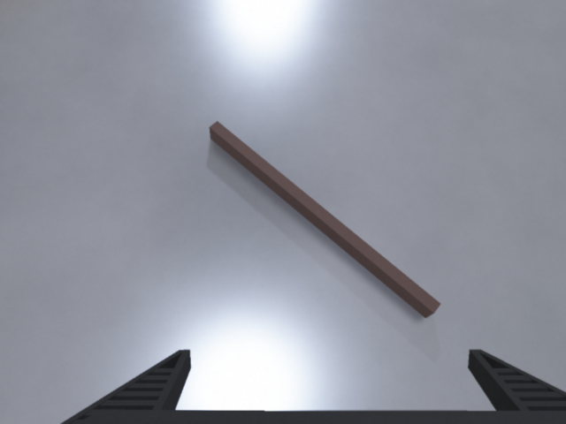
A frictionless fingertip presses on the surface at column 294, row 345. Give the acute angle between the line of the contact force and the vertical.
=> Approx. 0°.
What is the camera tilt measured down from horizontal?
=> Approx. 64°.
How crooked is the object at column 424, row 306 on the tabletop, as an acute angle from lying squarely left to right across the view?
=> Approx. 42°.
